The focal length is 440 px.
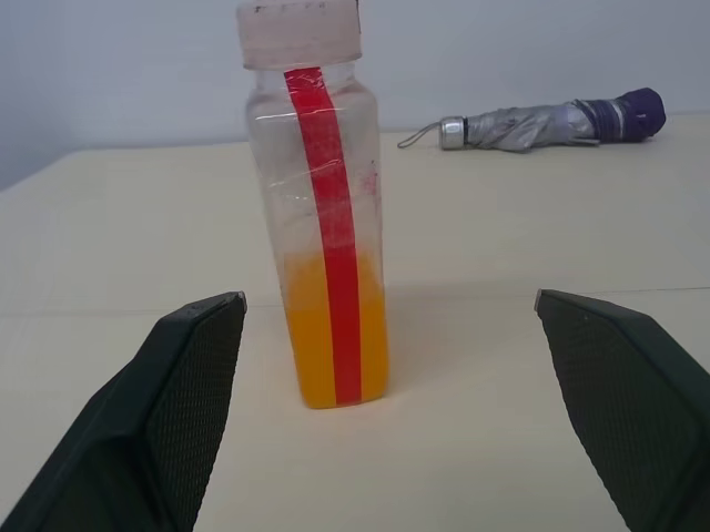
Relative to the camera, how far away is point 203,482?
0.075 m

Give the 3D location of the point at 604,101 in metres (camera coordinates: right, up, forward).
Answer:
(0.263, 0.177, 0.460)

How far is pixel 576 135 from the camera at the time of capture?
0.463m

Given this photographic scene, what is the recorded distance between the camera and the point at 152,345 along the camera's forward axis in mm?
71

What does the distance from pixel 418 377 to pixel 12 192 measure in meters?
0.511

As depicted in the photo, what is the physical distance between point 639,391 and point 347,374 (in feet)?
0.419

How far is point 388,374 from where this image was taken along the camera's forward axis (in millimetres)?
212

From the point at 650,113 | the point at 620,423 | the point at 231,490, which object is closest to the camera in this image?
the point at 620,423

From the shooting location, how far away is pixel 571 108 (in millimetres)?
460

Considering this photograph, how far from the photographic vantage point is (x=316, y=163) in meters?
0.138

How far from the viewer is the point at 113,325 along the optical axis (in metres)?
0.259

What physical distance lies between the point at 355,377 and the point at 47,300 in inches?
9.02

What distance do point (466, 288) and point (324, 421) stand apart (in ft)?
0.402

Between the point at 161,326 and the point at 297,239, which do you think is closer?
the point at 161,326

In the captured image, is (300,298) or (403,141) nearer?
(300,298)

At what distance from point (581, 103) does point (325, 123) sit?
431 mm

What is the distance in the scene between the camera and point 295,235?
0.493 feet

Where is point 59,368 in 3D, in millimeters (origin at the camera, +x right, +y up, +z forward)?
(-157, -53, 229)

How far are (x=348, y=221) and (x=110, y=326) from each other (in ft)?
0.614

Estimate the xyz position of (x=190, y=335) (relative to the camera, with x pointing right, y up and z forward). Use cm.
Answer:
(-2.8, -1.1, 7.3)

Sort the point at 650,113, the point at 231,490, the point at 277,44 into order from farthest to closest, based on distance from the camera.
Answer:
1. the point at 650,113
2. the point at 231,490
3. the point at 277,44

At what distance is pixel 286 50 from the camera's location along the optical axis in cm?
12.7

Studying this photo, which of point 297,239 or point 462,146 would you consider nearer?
point 297,239
